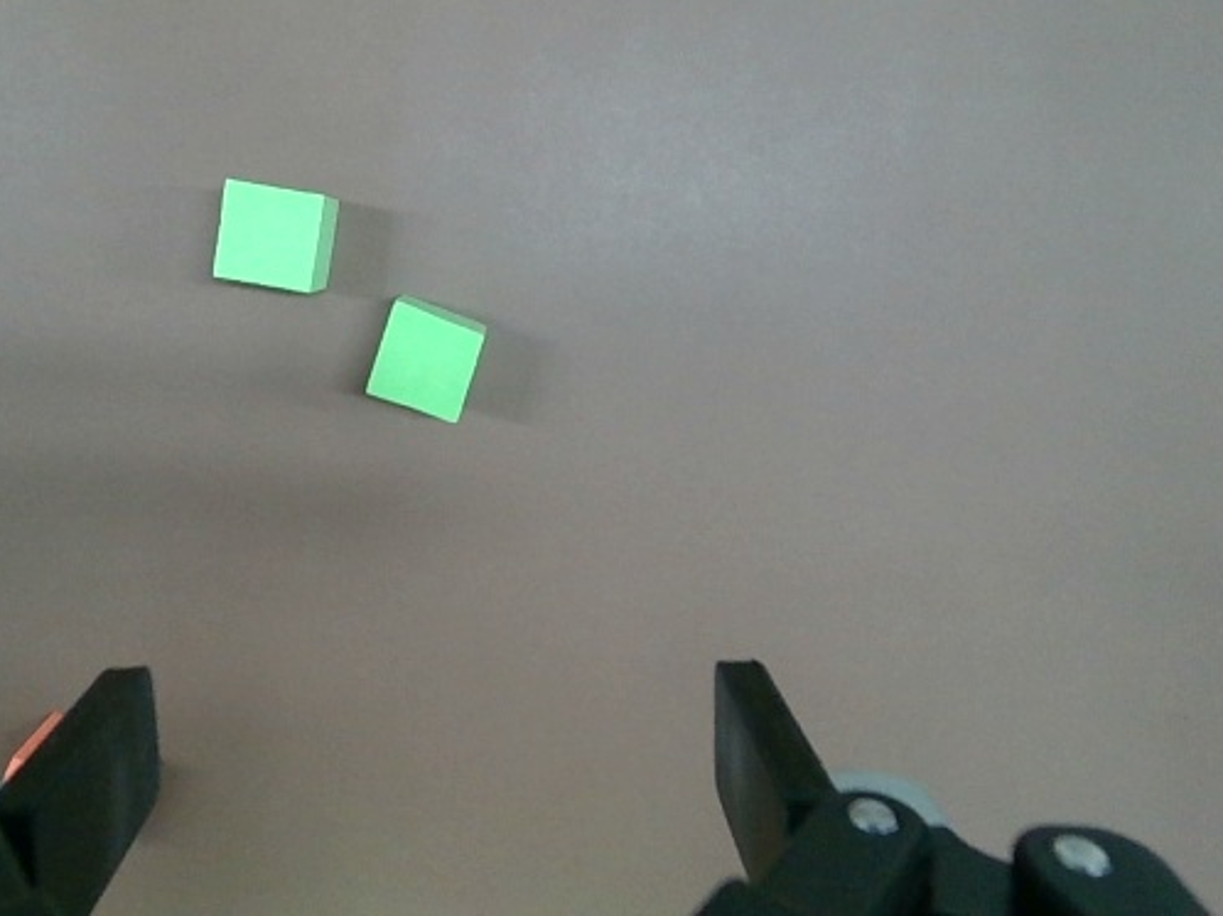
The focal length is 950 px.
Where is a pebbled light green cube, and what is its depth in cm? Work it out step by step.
Position in the image: (276, 229)
Edge pixels: (220, 227), (331, 246)
Size in the image = √((331 - 220)² + (246 - 227)²) = 113 px
Real size ≈ 6.8 cm
Distance from the camera = focal length × real size / size in the image = 950 × 6.8 / 113 = 57.2 cm
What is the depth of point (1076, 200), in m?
0.626
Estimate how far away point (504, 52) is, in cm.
62.1
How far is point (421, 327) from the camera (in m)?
0.588
